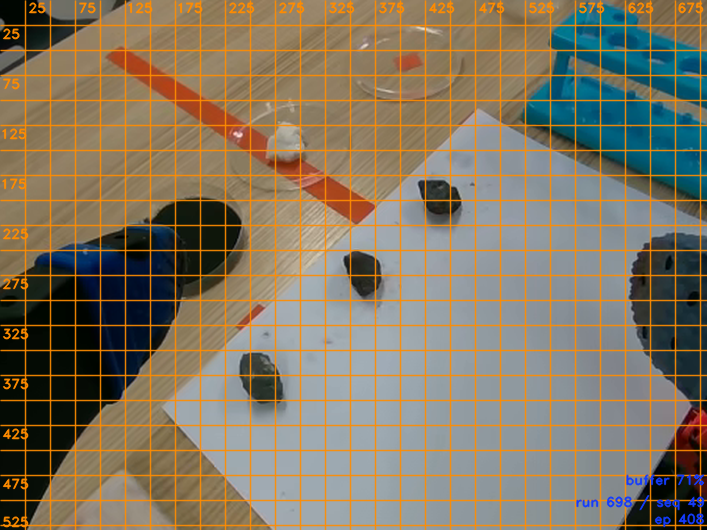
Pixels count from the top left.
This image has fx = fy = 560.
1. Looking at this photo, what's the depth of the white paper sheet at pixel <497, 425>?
From the viewpoint of this photo, the white paper sheet at pixel <497, 425> is 289 millimetres away.
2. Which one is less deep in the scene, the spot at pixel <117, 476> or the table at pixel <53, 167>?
Depth-wise, of the spot at pixel <117, 476> and the table at pixel <53, 167>, the nearer is the spot at pixel <117, 476>.
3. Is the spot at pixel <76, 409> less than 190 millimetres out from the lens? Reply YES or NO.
YES
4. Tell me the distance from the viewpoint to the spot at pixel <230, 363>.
Measured from the camera, the spot at pixel <230, 363> is 322 millimetres away.
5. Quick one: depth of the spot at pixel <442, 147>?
The camera sees the spot at pixel <442, 147> at a depth of 400 millimetres.
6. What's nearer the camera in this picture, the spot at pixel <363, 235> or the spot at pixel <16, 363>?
In the depth comparison of the spot at pixel <363, 235> and the spot at pixel <16, 363>, the closer one is the spot at pixel <16, 363>.
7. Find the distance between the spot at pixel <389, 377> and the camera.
The camera sees the spot at pixel <389, 377> at a depth of 308 millimetres.
